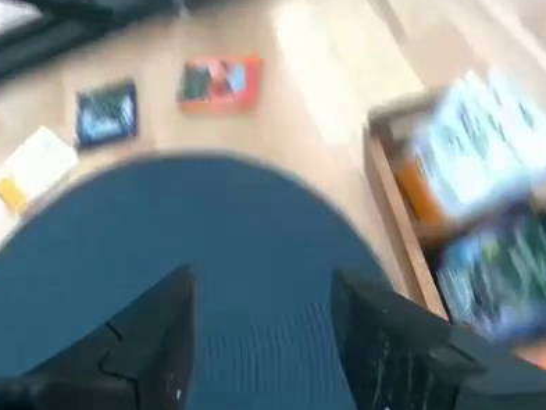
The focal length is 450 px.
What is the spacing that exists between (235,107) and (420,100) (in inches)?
6.90

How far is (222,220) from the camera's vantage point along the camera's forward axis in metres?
0.365

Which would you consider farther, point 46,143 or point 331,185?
point 46,143

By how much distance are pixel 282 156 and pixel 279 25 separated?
0.157 m

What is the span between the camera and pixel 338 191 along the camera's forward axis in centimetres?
36.1

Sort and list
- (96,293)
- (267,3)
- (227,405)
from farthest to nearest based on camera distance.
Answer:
(267,3), (96,293), (227,405)

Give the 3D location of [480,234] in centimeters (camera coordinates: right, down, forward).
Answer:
(12.0, 1.7, 27.6)

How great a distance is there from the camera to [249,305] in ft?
1.070

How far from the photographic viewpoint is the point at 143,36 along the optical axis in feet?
1.634

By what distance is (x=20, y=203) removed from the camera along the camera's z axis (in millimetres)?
421

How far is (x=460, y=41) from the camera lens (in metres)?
0.406

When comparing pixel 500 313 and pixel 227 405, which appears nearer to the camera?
pixel 500 313

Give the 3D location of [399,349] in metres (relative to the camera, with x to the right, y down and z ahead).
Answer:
(0.022, 0.025, 0.080)

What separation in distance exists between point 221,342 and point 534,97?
0.299 metres

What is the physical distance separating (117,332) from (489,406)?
5.3cm

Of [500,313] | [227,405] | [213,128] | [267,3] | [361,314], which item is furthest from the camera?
[267,3]

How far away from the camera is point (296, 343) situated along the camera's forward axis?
307 mm

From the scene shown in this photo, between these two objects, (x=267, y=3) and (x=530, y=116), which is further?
(x=267, y=3)

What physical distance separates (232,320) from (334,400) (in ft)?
0.285

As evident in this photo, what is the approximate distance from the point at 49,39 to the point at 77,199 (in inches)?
9.00

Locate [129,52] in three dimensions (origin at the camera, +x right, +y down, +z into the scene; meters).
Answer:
(-0.159, -0.169, 0.491)

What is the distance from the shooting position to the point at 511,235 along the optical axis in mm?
262

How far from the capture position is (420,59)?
15.98 inches
